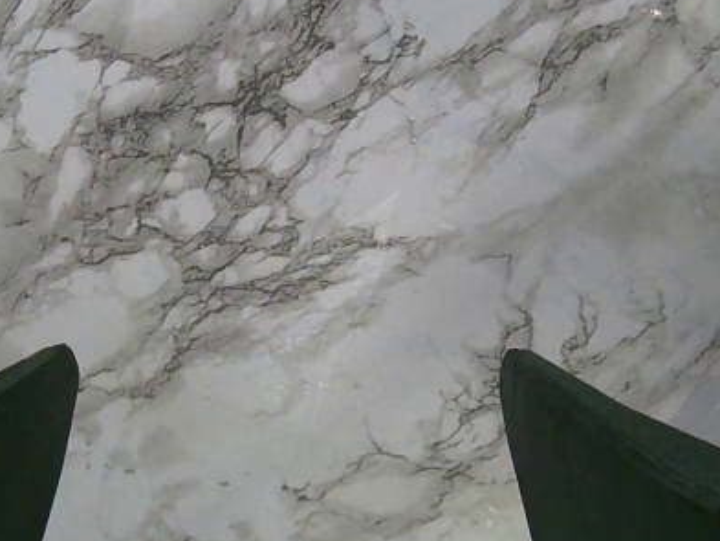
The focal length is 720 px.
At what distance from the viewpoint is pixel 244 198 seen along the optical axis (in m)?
0.350

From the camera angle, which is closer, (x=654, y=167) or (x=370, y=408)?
(x=654, y=167)

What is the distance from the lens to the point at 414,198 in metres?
0.332

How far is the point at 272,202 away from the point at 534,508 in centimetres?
24.2

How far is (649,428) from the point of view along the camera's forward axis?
0.333ft

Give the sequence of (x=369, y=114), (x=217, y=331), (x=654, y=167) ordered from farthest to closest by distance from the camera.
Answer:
(x=217, y=331), (x=369, y=114), (x=654, y=167)

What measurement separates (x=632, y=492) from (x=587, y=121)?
24.9cm

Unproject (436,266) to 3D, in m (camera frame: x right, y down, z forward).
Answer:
(0.035, -0.002, 0.333)

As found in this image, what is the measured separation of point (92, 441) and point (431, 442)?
0.602ft

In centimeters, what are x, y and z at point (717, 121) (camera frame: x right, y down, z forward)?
(14.7, -6.1, 30.3)

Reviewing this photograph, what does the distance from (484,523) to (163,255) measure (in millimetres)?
204

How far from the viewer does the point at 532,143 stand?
0.319 meters

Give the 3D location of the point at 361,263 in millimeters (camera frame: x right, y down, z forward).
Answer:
(0, -3, 340)

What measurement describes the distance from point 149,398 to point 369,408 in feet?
0.386

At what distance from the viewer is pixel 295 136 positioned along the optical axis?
341 millimetres

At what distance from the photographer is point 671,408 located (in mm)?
317

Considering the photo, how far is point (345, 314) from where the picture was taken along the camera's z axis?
34.4 cm

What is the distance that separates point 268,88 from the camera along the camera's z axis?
34.2 centimetres

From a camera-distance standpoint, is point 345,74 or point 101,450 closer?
point 345,74

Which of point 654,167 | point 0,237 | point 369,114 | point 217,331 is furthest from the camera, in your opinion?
point 0,237

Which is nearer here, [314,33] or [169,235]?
[314,33]

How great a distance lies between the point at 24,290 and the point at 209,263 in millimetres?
112

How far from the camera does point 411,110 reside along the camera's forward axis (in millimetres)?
329
